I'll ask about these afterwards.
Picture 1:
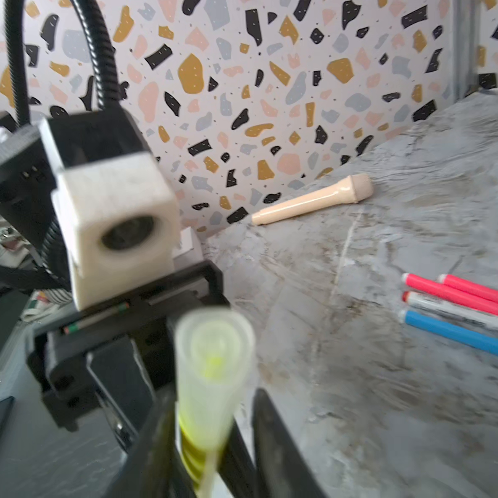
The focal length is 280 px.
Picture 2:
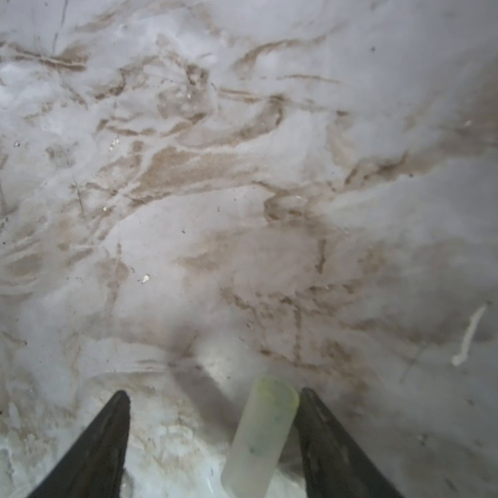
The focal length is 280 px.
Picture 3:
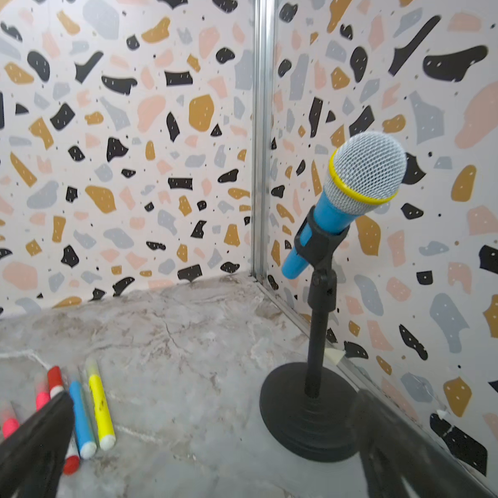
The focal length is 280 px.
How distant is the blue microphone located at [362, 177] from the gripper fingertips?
16.7 cm

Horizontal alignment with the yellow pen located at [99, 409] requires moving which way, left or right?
Left

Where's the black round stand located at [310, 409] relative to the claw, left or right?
Right

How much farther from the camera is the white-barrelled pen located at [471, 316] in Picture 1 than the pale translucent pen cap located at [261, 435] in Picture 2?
20.5 cm

